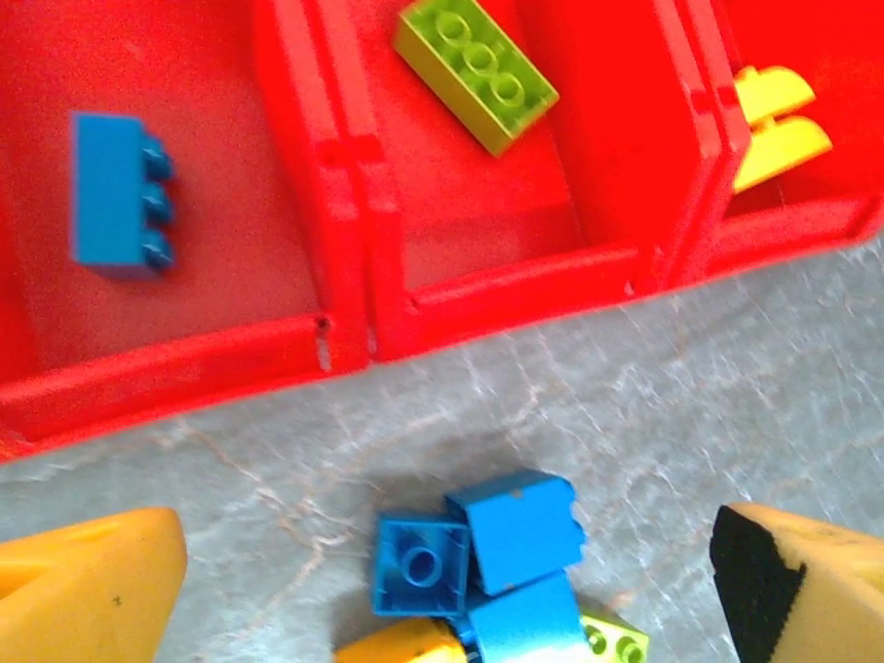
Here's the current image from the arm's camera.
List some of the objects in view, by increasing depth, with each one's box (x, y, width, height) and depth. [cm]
- blue toy brick: [72, 113, 102, 165]; 17.0 cm
- blue toy brick: [450, 572, 141, 91]; 19.0 cm
- blue toy brick: [446, 470, 140, 125]; 19.3 cm
- blue toy brick: [373, 512, 97, 104]; 19.5 cm
- red plastic bin: [0, 0, 369, 460]; 20.8 cm
- green toy brick: [395, 0, 163, 156]; 21.7 cm
- red plastic bin: [693, 0, 191, 279]; 22.9 cm
- red plastic bin: [304, 0, 418, 359]; 23.4 cm
- yellow toy brick: [733, 68, 100, 124]; 24.0 cm

